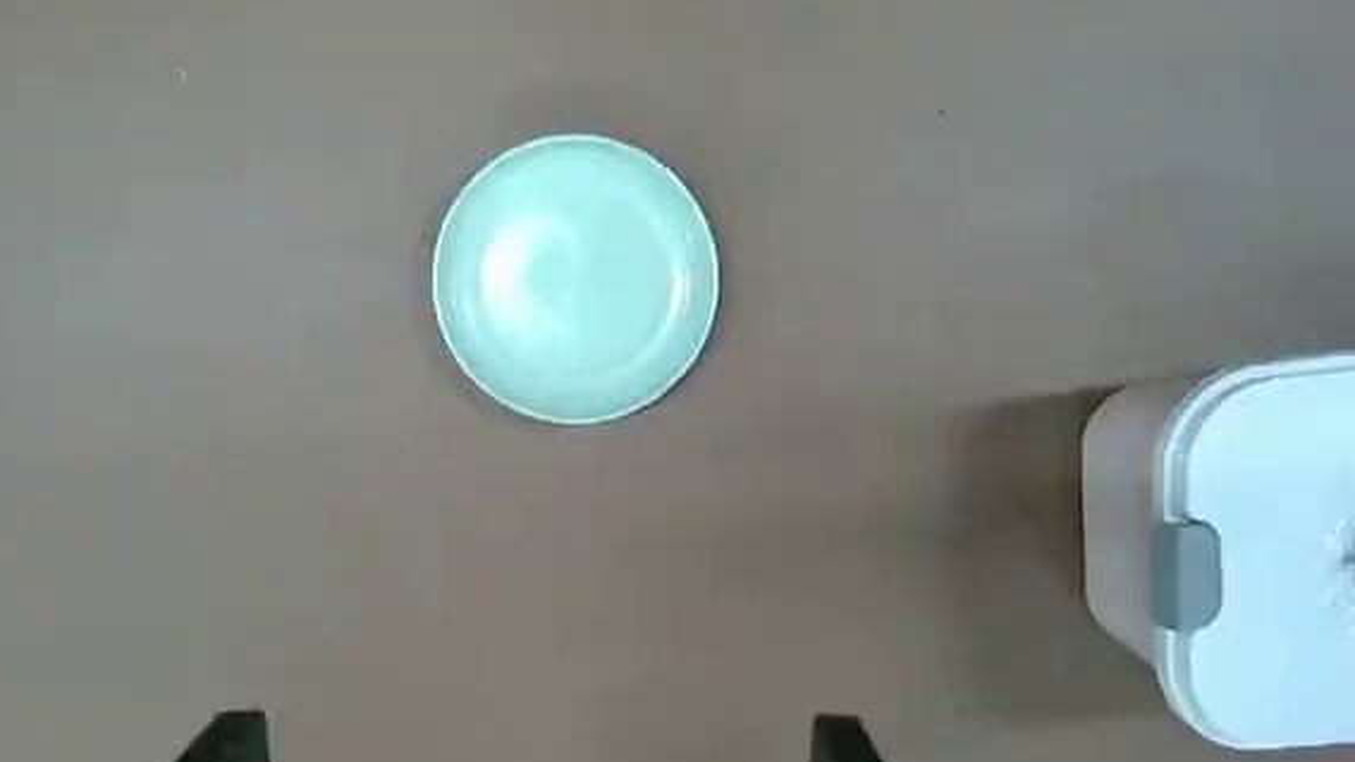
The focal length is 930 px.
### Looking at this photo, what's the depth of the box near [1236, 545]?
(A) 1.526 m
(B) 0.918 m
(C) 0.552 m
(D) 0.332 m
(C)

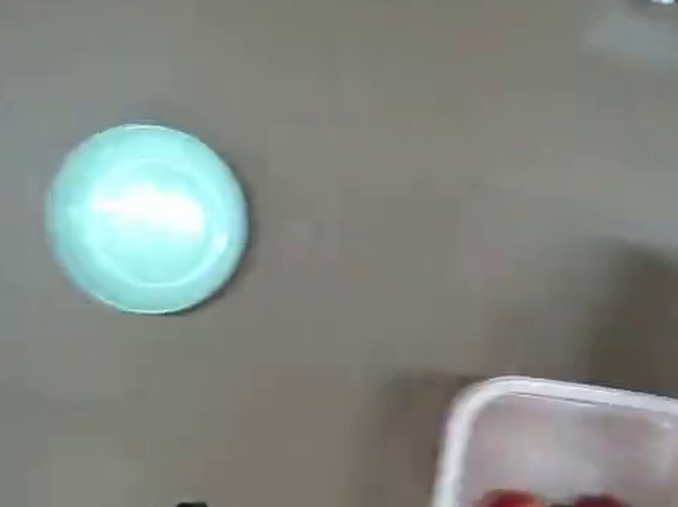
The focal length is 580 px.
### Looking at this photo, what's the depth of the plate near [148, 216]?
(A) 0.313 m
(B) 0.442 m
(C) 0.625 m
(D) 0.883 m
(C)

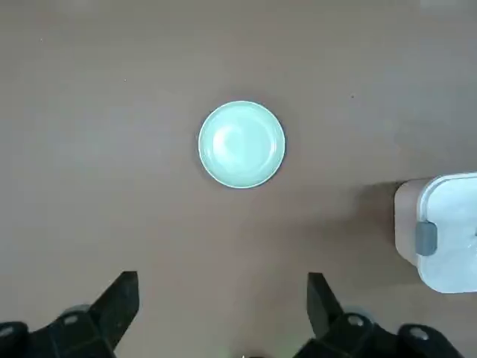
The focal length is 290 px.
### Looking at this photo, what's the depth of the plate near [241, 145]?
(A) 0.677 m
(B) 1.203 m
(A)

